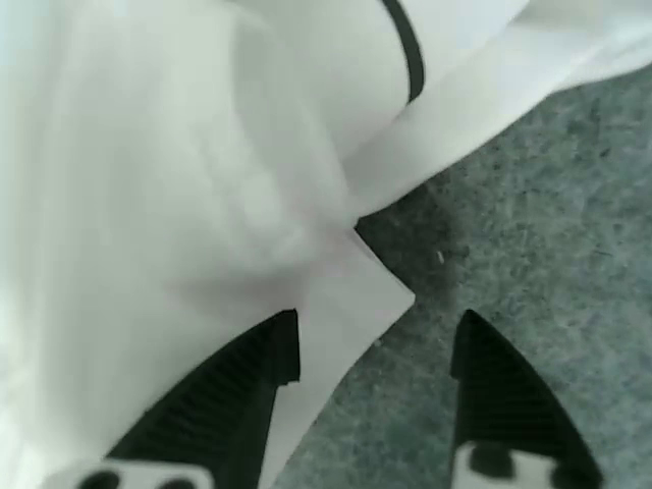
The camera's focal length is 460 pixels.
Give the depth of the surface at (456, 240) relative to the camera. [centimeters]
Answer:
13 cm
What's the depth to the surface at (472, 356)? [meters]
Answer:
0.12 m
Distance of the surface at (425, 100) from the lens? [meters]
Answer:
0.12 m
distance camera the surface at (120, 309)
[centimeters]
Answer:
15 cm
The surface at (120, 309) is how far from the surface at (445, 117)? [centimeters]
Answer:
11 cm
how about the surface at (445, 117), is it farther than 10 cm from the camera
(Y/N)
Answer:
Y
